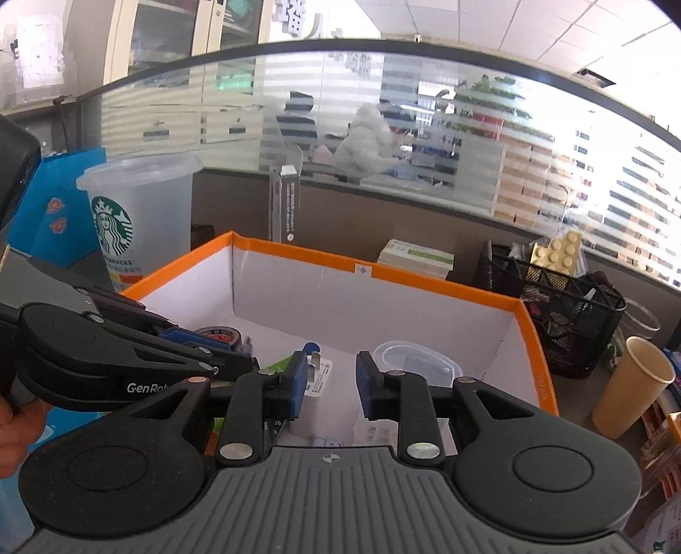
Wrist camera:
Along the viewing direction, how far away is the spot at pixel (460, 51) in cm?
30.2
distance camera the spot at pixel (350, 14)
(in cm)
259.3
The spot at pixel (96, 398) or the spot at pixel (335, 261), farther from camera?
spot at pixel (335, 261)
